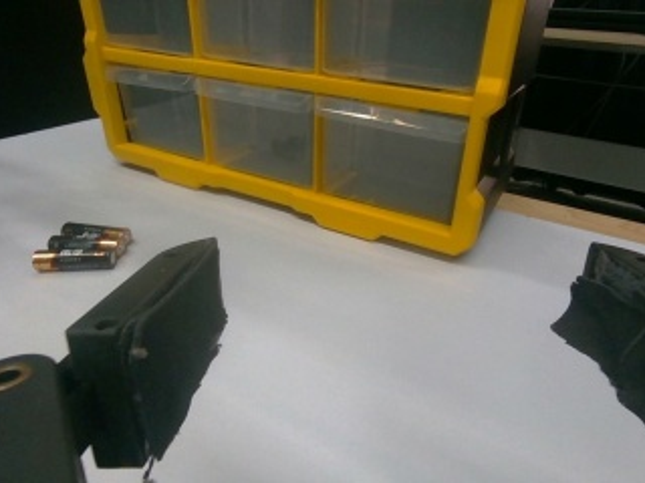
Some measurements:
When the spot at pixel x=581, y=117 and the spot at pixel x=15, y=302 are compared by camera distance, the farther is the spot at pixel x=581, y=117.
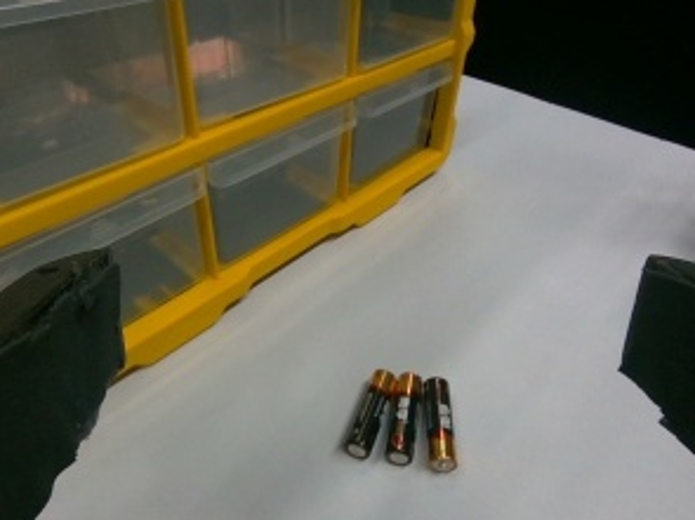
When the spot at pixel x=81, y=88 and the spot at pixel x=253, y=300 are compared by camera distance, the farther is the spot at pixel x=253, y=300.
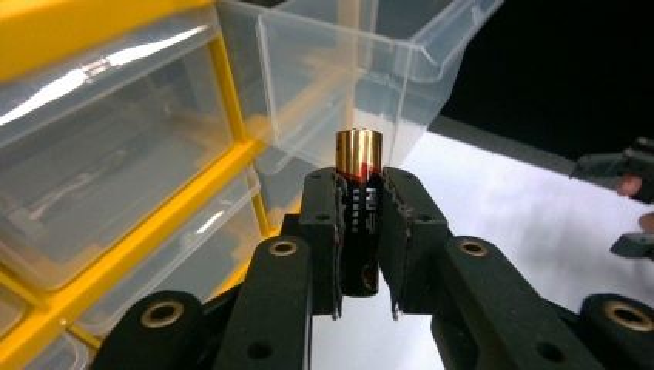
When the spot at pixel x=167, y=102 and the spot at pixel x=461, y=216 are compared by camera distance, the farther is the spot at pixel x=461, y=216.
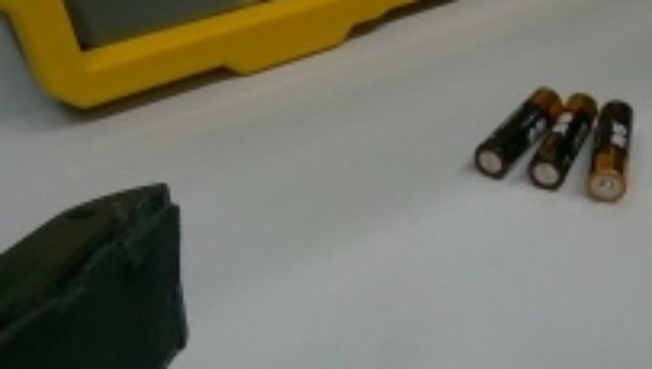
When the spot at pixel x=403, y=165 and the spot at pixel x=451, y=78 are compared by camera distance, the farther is the spot at pixel x=451, y=78.
